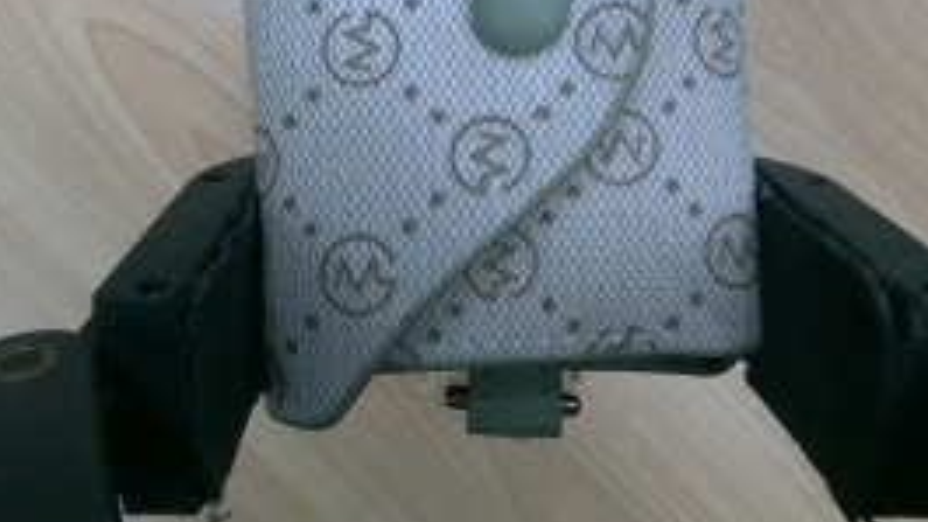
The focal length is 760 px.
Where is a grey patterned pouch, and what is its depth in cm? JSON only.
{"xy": [488, 1], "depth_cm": 7.8}
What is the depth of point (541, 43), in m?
0.079
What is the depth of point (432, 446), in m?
0.200
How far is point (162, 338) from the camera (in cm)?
6.7
